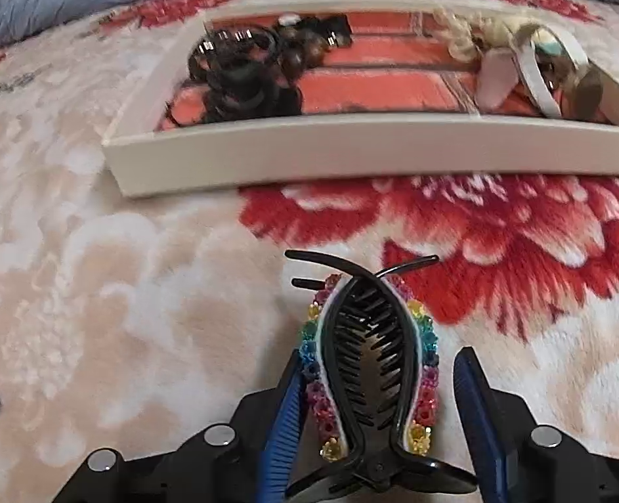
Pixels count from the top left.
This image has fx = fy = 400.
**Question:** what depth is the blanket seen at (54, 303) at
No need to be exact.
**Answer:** 163 millimetres

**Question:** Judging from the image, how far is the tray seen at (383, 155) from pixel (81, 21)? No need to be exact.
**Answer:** 762 millimetres

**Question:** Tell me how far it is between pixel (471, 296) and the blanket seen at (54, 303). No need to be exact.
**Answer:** 184 millimetres

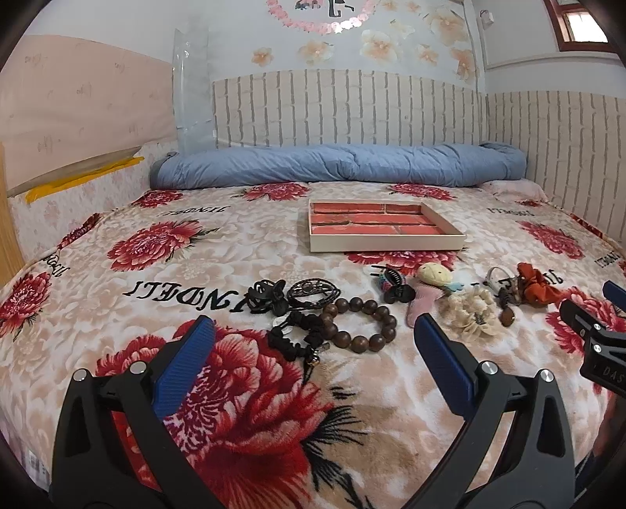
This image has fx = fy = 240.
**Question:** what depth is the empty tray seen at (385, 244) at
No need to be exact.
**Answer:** 440 millimetres

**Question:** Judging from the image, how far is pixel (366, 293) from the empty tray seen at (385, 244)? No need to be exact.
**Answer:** 139 millimetres

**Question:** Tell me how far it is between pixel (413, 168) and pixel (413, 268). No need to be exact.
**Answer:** 758 millimetres

